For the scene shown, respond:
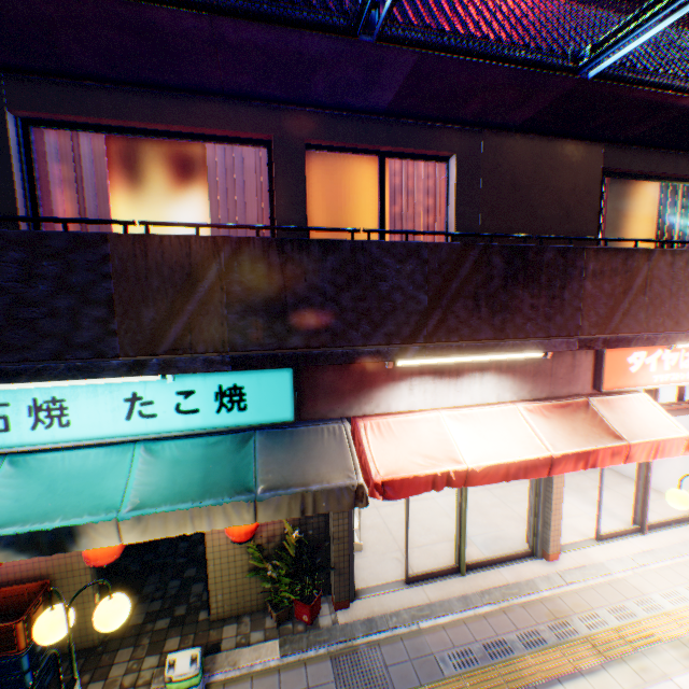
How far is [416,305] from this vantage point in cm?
359

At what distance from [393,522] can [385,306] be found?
19.5ft

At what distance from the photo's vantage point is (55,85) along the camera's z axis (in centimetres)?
373

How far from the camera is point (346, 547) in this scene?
208 inches

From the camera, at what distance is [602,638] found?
16.1ft

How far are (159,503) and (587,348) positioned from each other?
5210mm

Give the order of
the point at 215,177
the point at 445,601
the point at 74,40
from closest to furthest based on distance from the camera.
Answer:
the point at 74,40 < the point at 215,177 < the point at 445,601

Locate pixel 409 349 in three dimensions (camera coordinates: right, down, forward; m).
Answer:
(0.69, 0.05, 3.66)

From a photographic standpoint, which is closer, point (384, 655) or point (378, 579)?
point (384, 655)

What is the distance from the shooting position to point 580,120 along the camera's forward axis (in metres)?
4.81

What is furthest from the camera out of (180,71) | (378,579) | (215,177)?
(378,579)

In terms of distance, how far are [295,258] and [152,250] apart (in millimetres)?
1222

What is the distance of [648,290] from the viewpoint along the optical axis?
432 centimetres

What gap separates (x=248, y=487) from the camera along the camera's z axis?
385 cm

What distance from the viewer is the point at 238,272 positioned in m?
3.14

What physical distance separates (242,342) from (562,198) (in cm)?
540

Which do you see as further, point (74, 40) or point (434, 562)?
point (434, 562)

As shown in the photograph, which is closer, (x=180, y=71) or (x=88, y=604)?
(x=180, y=71)

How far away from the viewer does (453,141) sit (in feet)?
16.0

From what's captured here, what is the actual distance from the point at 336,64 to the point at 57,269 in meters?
3.34

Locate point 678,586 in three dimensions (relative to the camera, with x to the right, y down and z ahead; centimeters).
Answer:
(560, 405, 577)

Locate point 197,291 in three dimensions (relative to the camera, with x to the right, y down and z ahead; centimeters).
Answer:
(-131, -48, 308)

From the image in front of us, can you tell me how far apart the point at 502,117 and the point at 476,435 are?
14.4ft
